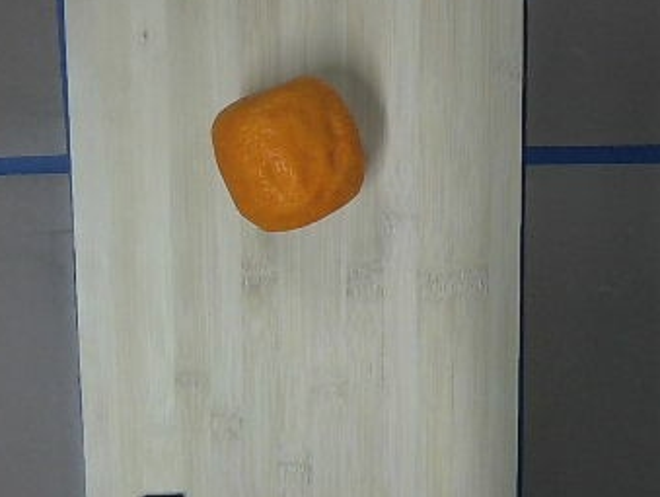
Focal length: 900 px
[INFO] viewer distance to the spot at column 413, row 12: 46.0cm
[INFO] the spot at column 102, row 322 camera depth: 50.6cm
[INFO] lens-to-spot at column 526, row 151 distance: 47.2cm
